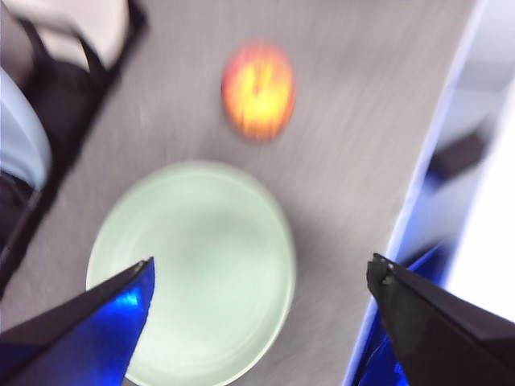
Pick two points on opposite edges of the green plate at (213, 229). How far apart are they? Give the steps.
True span: about 19.8 cm
Edge pixels: (88, 274), (294, 274)
Apparent span = 294 - 88 = 206 px
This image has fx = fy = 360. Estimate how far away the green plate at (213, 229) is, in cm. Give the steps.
Depth = focal length * true span / apparent span = 360 * 19.8 / 206 = 34.6 cm
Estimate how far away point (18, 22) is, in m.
0.41
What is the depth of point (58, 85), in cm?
44.0
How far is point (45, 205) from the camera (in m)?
0.41
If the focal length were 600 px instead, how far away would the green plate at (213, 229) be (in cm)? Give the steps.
Depth = focal length * true span / apparent span = 600 * 19.8 / 206 = 57.7 cm
